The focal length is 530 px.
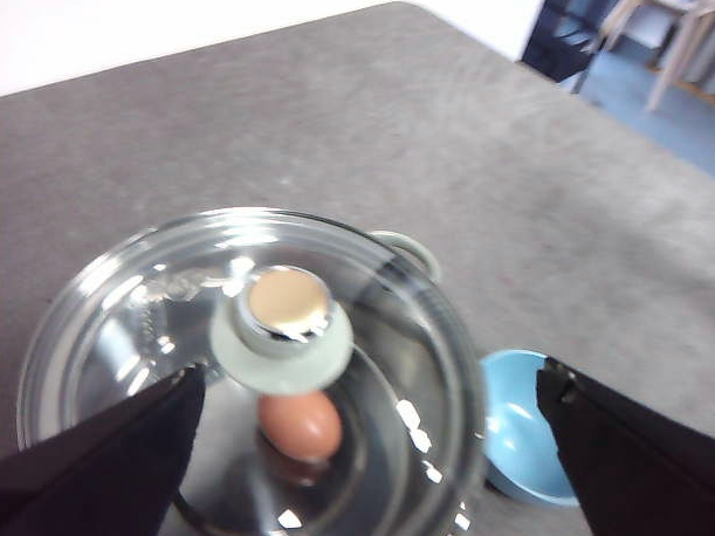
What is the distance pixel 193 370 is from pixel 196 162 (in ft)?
1.659

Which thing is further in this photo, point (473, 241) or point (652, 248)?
point (652, 248)

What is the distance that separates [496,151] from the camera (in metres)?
0.718

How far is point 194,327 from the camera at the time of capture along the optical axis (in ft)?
1.122

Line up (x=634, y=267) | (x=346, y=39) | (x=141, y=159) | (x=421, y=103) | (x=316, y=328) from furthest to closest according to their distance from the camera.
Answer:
(x=346, y=39) > (x=421, y=103) > (x=634, y=267) > (x=141, y=159) > (x=316, y=328)

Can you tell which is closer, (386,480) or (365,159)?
(386,480)

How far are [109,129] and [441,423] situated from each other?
1.628 feet

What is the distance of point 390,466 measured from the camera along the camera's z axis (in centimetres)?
33.2

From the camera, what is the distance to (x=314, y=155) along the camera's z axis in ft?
2.097

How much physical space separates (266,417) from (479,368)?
0.137 m

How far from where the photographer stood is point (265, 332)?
0.248m

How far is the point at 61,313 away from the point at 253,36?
2.064 ft

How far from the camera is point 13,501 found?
7.3cm

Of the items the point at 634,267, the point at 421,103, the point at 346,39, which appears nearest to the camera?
the point at 634,267

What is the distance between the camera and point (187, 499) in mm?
339

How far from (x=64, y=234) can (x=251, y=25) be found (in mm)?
465

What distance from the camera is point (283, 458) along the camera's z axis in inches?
14.47

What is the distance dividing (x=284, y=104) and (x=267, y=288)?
19.38 inches

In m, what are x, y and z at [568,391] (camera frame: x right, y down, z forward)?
(0.046, 0.027, 0.116)

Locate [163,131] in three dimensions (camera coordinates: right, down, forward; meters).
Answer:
(-0.220, -0.155, 0.614)

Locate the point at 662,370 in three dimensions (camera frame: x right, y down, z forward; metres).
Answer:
(0.302, 0.101, 0.519)

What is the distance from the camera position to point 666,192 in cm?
72.9
